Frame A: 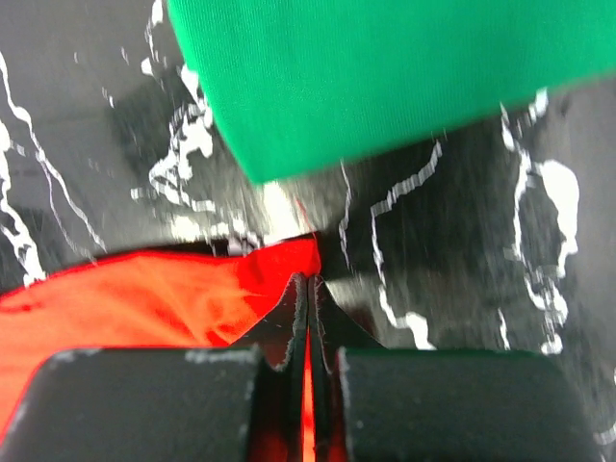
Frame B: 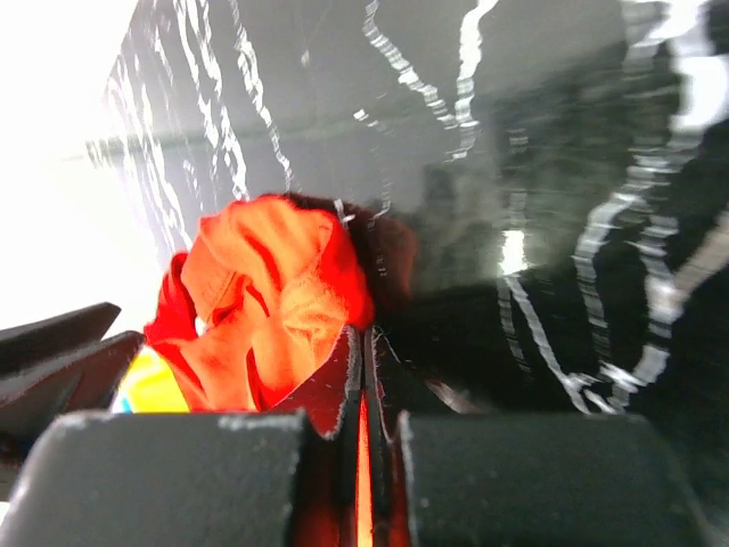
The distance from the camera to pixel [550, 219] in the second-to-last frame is 123 millimeters.
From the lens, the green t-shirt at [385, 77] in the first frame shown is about 91 millimeters away.
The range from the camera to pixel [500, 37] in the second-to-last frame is 81 millimeters.
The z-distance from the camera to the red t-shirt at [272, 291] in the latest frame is 166 millimeters.
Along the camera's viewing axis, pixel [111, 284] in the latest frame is 667 millimeters out.
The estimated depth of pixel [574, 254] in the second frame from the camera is 84 millimeters.
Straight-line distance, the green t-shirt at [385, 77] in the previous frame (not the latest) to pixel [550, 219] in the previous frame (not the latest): 76 millimeters.
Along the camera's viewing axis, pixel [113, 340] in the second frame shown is 257 millimeters out.
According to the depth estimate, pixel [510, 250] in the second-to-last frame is 130 millimeters from the camera.
